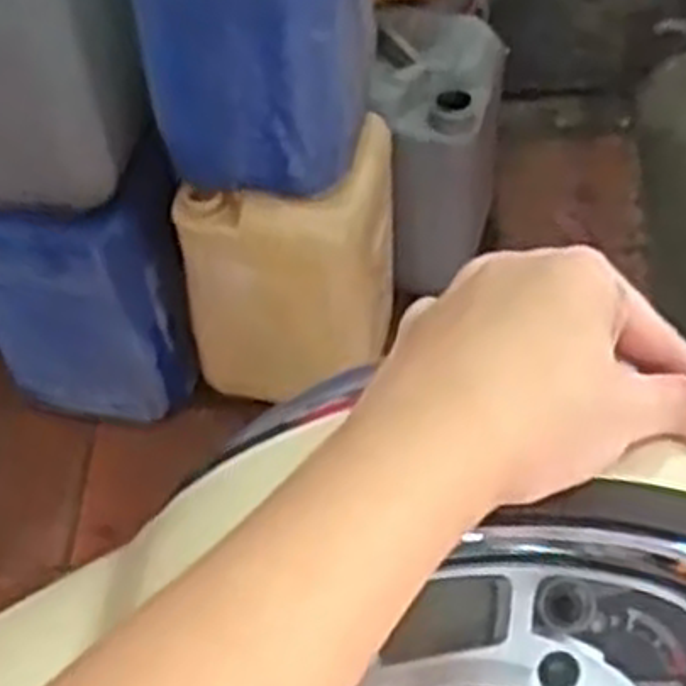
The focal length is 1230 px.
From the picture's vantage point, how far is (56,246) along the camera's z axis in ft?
5.312

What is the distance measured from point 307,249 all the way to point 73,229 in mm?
304

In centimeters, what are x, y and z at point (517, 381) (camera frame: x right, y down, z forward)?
(4.8, 1.1, 34.2)

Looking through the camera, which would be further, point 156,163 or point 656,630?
point 156,163

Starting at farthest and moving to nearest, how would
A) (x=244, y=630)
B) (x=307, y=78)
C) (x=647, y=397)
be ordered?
(x=307, y=78)
(x=647, y=397)
(x=244, y=630)

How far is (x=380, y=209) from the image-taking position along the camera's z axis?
170.6 cm

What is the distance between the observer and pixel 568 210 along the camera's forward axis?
211.3cm

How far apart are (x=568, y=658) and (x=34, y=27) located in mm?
1173

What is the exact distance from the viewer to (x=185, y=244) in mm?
1667

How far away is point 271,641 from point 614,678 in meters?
0.162

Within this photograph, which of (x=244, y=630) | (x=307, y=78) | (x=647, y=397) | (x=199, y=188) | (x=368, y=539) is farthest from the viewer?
(x=199, y=188)

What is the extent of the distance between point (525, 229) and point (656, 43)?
640mm

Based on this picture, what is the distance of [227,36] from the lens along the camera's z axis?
1.402 meters

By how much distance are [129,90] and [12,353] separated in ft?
1.320

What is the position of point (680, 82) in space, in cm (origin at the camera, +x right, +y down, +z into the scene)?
(62.2, -47.8, 232.7)

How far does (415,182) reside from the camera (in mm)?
1791

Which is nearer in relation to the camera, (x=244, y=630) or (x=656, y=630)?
(x=244, y=630)

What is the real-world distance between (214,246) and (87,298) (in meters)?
0.182

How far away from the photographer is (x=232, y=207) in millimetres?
1608

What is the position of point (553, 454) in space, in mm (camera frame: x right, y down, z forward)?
(60, 32, 351)

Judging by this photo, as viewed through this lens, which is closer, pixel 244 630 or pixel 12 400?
pixel 244 630

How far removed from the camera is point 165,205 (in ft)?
5.424

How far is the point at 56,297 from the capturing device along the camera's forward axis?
64.55 inches
